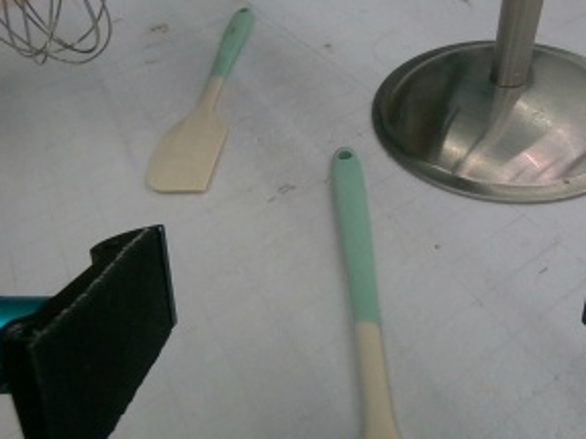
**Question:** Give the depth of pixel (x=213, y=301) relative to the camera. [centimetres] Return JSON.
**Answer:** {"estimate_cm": 19.6}

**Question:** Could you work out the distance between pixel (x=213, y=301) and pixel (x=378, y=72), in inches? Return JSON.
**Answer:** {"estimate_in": 7.4}

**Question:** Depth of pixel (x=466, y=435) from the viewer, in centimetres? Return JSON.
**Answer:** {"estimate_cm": 14.1}

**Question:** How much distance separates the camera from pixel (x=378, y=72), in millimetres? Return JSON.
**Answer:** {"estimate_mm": 292}

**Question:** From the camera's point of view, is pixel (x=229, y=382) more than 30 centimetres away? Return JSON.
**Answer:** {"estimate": false}

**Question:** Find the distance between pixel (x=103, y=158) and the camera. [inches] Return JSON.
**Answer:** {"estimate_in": 11.0}

